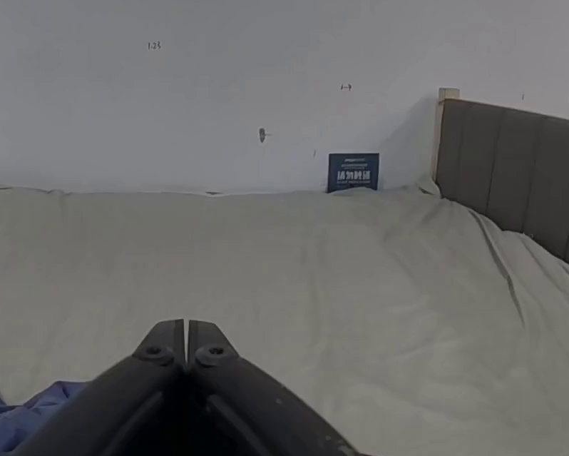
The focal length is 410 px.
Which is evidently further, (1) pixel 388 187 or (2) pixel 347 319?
(1) pixel 388 187

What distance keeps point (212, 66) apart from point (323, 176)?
503 mm

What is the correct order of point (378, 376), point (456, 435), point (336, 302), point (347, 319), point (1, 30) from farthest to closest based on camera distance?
1. point (1, 30)
2. point (336, 302)
3. point (347, 319)
4. point (378, 376)
5. point (456, 435)

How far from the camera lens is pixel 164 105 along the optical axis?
1.16m

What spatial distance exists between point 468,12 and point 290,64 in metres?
0.68

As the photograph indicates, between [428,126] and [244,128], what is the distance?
0.63 m

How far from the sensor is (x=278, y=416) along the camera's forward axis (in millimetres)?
74

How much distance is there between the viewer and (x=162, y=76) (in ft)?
3.69

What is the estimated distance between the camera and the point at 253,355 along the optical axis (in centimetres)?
54.1

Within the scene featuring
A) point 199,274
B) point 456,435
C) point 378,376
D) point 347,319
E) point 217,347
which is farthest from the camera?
point 199,274

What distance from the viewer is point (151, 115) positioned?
1.16 m

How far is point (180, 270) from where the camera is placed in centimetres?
74.1

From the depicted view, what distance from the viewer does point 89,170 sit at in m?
1.19

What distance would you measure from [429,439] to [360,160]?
1020 millimetres

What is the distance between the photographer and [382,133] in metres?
1.31

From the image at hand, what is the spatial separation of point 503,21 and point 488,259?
977 mm

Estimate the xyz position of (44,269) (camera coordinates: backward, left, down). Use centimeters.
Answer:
(-66.9, 44.1, 9.4)

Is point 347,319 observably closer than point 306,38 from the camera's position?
Yes

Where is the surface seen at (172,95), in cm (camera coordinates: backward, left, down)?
(-115.2, 33.6, -40.3)

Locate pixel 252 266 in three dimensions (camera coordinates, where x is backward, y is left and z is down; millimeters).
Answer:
(-773, 60, 74)

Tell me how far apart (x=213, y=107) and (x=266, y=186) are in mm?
305

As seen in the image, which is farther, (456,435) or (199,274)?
(199,274)

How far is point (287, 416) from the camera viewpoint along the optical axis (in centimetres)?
7.4
